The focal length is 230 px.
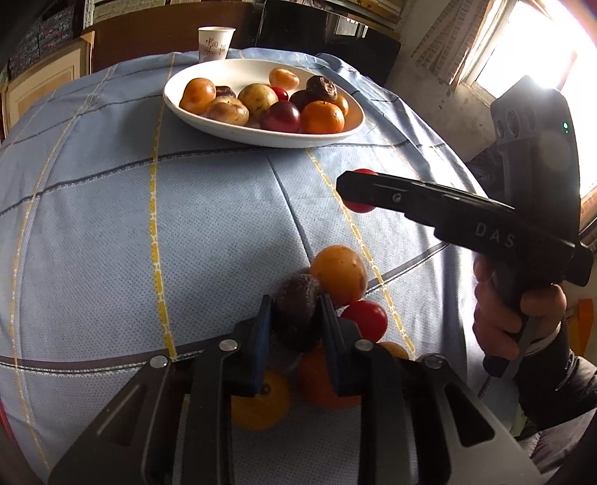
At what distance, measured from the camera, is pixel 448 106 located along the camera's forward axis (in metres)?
1.025

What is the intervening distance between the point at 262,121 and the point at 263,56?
393mm

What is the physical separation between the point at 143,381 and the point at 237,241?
0.116 metres

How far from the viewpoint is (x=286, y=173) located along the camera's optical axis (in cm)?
20.6

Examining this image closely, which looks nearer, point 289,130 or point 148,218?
point 148,218

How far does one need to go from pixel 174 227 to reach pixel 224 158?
0.085 metres

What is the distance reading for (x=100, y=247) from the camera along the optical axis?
0.401 feet

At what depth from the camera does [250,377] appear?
0.066 meters

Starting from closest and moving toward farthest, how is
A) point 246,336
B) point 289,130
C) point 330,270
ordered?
point 246,336, point 330,270, point 289,130

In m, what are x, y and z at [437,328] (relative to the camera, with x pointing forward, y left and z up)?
(0.165, -0.125, -0.073)

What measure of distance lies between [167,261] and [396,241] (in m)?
0.193

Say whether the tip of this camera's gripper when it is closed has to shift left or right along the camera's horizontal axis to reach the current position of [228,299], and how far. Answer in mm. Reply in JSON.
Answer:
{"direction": "left", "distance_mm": 41}

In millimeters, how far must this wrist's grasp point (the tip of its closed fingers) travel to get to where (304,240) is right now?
58

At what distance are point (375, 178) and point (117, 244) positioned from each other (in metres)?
0.175

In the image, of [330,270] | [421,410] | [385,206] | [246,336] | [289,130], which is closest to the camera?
[421,410]

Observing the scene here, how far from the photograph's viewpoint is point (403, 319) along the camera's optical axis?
162mm

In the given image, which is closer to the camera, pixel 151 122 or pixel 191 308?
pixel 191 308

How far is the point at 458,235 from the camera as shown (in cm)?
7.7

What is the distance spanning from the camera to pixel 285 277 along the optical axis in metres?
0.155

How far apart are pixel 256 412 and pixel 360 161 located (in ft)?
0.866

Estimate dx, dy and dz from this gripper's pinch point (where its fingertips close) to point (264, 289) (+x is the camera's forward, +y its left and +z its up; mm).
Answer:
(16, 20, 7)

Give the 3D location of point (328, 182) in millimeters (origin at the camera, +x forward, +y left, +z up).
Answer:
(215, -33, 61)

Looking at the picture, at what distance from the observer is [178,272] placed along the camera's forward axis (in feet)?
0.440

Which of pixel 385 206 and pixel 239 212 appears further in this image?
pixel 239 212

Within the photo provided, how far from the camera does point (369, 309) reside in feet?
0.431

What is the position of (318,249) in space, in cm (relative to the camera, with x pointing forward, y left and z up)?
(17.3, -1.7, -0.3)

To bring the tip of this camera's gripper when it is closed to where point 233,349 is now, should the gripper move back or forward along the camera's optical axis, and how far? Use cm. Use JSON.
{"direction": "back", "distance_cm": 5.5}
